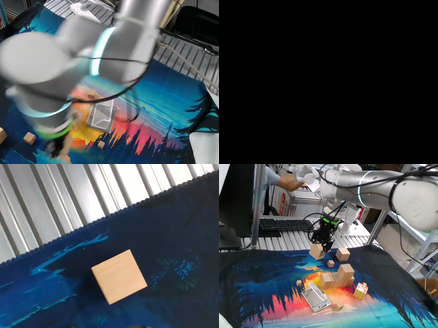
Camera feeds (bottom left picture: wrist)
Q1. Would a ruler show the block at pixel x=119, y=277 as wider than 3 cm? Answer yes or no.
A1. Yes

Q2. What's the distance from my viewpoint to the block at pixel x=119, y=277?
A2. Around 36.1 cm

